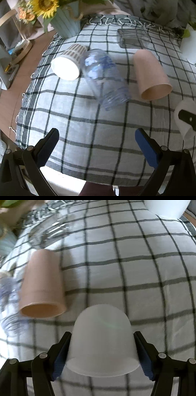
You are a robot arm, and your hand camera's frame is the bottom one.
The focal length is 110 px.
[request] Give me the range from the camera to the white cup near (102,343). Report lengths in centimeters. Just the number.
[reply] 7.7
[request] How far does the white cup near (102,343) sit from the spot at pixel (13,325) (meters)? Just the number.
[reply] 0.174
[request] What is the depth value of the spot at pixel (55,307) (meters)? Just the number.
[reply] 0.176
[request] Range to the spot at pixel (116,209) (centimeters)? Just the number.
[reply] 22.5
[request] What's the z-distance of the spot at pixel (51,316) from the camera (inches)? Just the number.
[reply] 7.1
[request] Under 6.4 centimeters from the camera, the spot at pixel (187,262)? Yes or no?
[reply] No
